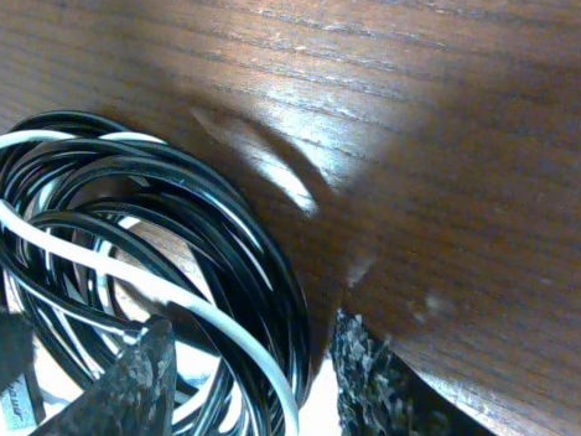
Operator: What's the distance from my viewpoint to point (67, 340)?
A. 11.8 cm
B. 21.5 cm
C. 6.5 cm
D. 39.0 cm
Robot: A
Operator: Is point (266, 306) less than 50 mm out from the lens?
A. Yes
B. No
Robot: B
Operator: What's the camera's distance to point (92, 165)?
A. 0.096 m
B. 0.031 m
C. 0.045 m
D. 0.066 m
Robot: A
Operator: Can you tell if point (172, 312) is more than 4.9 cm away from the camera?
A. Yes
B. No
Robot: A
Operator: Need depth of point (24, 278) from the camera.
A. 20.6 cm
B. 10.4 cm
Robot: B
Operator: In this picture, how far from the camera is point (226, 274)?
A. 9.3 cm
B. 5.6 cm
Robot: A
